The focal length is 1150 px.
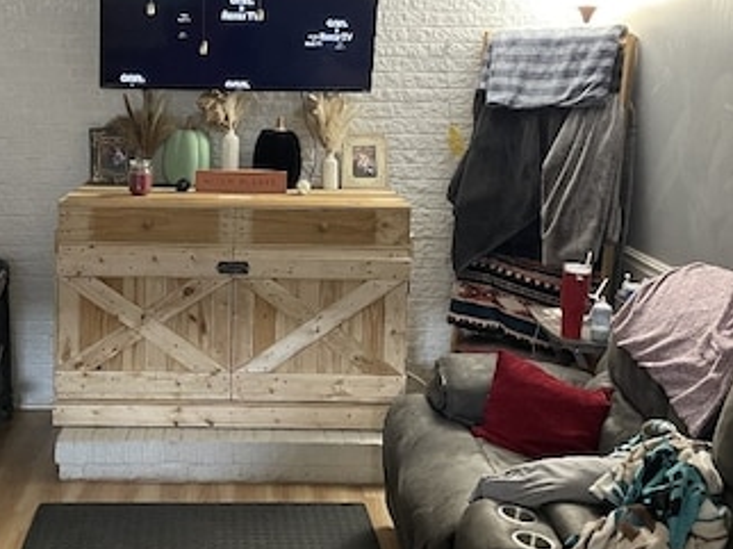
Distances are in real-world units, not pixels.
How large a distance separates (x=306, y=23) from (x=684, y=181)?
175cm

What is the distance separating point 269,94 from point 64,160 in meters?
0.99

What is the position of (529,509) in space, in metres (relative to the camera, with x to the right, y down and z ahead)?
(0.44, 0.63, 3.24)

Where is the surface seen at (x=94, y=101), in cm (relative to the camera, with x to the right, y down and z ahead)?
(-123, -78, 512)

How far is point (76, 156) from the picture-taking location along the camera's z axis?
17.0 feet

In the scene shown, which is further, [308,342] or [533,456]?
[308,342]

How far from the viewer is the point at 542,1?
5276 millimetres

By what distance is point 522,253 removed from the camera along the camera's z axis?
5.13 m

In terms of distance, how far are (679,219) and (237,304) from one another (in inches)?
67.0

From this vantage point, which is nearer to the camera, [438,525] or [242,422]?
[438,525]

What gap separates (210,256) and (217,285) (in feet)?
0.41

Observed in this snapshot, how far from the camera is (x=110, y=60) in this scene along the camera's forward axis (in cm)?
500

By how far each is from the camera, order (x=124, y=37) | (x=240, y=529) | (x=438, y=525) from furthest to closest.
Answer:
(x=124, y=37), (x=240, y=529), (x=438, y=525)

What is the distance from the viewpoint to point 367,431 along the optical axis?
469 cm

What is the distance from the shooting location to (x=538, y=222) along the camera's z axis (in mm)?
5071

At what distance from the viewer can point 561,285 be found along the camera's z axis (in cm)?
480

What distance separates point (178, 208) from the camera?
14.7 feet

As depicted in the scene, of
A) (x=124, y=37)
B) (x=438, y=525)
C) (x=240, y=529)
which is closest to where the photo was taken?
(x=438, y=525)

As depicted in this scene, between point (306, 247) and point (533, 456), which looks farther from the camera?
point (306, 247)

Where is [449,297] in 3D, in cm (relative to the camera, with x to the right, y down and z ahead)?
(39, 10, 553)

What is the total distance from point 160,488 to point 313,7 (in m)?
2.16

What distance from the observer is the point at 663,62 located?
461 cm

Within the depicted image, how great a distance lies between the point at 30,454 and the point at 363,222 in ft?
5.61
